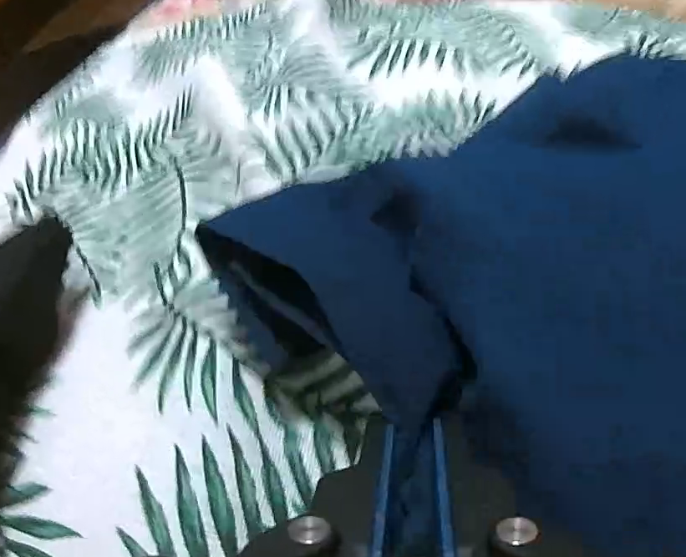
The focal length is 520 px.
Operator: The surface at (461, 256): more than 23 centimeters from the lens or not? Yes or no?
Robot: no
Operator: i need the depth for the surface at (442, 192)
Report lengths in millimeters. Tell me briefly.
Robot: The distance from the camera to the surface at (442, 192) is 157 millimeters.
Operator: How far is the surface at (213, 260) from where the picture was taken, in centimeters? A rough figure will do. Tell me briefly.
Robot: The z-distance from the camera to the surface at (213, 260) is 16 centimeters.
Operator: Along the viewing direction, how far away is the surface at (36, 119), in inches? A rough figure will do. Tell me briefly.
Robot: The distance from the camera to the surface at (36, 119) is 14 inches.
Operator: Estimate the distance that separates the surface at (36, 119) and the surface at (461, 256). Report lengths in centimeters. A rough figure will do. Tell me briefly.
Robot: A string stretched from the surface at (36, 119) to the surface at (461, 256) would measure 40 centimeters.
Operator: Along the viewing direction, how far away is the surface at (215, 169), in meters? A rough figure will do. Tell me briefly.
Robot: From the viewpoint of this photo, the surface at (215, 169) is 0.25 meters away.
